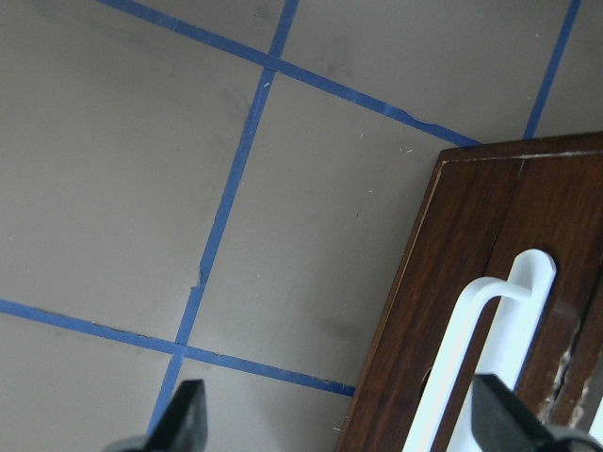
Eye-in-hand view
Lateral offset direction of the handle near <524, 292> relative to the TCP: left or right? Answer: Right.
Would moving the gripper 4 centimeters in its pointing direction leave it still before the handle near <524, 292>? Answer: Yep.
